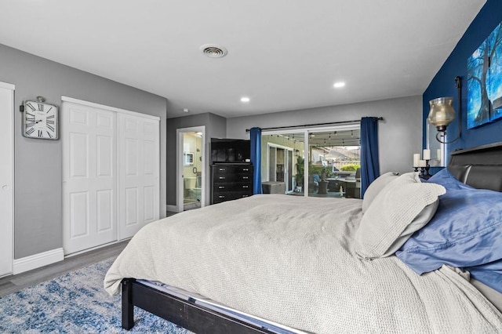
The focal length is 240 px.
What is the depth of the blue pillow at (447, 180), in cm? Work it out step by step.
Opposite edges: (435, 173), (472, 188)
Real size ≈ 25.0 cm
Size in the image = √((472 − 435)² + (188 − 173)²) = 40 px
Distance from the camera = focal length × real size ÷ size in the image = 240 × 25.0 ÷ 40 = 150.0 cm
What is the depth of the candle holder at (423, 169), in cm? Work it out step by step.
Opposite edges: (424, 159), (424, 179)
Real size ≈ 25.6 cm
Size in the image = 179 − 159 = 20 px
Distance from the camera = focal length × real size ÷ size in the image = 240 × 25.6 ÷ 20 = 307.2 cm
